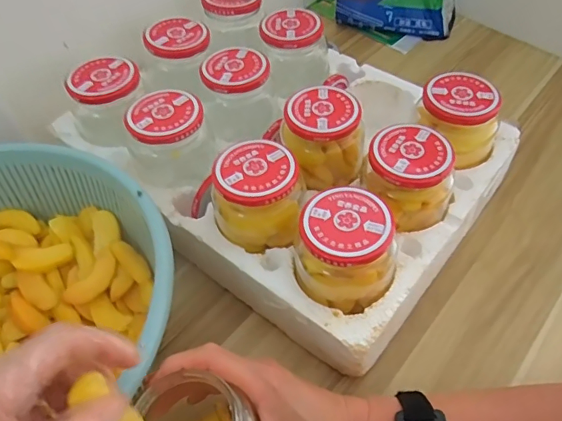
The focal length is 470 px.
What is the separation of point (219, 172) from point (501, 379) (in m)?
0.30

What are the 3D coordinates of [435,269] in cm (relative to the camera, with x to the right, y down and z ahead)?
(15.4, 5.9, 46.7)

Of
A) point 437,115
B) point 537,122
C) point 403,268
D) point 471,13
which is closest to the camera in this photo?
point 403,268

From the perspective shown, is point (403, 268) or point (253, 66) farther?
point (253, 66)

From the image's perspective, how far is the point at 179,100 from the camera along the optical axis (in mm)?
456

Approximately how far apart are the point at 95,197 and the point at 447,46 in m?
0.56

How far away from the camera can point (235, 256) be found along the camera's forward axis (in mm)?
412

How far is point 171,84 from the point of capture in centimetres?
53.7

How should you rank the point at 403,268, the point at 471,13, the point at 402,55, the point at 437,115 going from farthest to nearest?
the point at 471,13 → the point at 402,55 → the point at 437,115 → the point at 403,268

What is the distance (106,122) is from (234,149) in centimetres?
17.6

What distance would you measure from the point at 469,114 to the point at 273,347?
277mm

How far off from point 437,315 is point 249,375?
0.21 m

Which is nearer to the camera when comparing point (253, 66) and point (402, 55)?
point (253, 66)

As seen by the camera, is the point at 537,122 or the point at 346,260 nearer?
the point at 346,260

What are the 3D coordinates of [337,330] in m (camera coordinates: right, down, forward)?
(0.044, 0.093, 0.363)

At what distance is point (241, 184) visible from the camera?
38.7cm

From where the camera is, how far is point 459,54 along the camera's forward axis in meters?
0.70

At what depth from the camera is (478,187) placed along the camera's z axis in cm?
44.6

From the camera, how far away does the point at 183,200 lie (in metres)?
0.46

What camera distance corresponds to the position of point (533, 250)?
1.591ft

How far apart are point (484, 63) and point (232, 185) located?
1.583 ft

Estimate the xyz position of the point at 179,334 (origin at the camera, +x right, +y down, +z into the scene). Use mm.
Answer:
(-94, 116, 448)

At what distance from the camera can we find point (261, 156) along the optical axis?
1.330 feet
